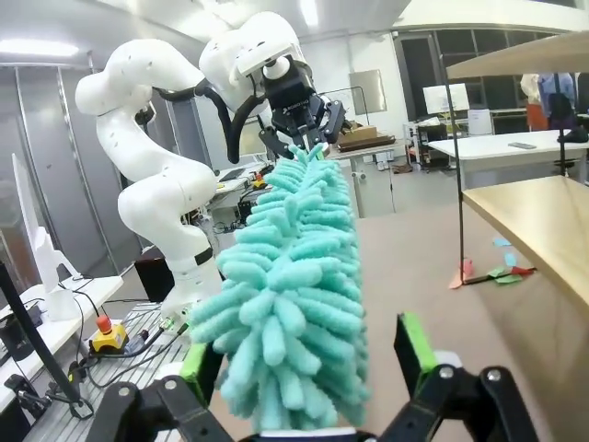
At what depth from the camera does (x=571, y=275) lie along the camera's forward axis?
0.655ft

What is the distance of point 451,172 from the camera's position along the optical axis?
14.268ft

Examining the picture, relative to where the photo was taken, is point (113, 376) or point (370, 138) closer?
point (113, 376)

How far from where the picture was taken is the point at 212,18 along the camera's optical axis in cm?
316.5

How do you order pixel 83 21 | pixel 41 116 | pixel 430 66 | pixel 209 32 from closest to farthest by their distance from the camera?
pixel 83 21 → pixel 41 116 → pixel 209 32 → pixel 430 66

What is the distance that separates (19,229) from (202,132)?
4.026m

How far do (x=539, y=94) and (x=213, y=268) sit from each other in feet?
16.343

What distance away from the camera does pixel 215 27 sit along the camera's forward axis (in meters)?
3.463

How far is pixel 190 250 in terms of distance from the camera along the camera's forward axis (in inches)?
28.70

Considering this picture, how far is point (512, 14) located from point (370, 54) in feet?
9.669

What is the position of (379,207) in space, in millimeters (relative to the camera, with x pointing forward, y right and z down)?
(3515, 921, -248)

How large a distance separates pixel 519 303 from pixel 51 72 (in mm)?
4346

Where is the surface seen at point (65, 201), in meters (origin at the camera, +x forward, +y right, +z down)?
(3.227, -2.685, -0.343)

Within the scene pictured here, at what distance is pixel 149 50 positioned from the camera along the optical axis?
584 mm

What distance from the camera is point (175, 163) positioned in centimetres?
72.3

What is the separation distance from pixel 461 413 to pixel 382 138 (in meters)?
2.220

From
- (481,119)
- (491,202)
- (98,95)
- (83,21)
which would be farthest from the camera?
(481,119)

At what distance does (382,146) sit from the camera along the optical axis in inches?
79.56

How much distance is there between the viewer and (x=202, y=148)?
589.2 cm

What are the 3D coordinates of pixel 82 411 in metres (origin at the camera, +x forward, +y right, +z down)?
(0.520, -0.447, 0.380)

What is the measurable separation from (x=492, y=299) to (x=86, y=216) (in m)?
4.288

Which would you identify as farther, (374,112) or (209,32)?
(374,112)
